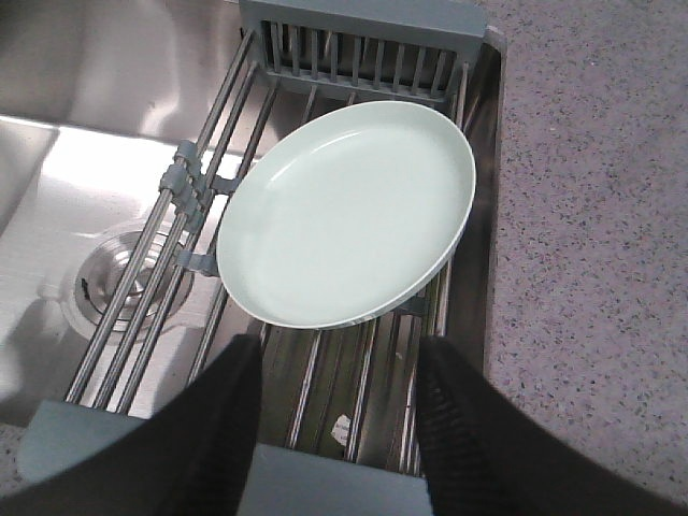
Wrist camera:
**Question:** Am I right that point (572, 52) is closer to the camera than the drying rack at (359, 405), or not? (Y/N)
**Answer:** N

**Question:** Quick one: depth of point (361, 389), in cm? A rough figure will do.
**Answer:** About 31 cm

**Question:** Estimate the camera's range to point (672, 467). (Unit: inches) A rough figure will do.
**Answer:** About 10 in

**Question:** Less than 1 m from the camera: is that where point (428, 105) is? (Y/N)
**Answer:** Y

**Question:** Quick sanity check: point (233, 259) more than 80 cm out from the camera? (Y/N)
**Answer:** N

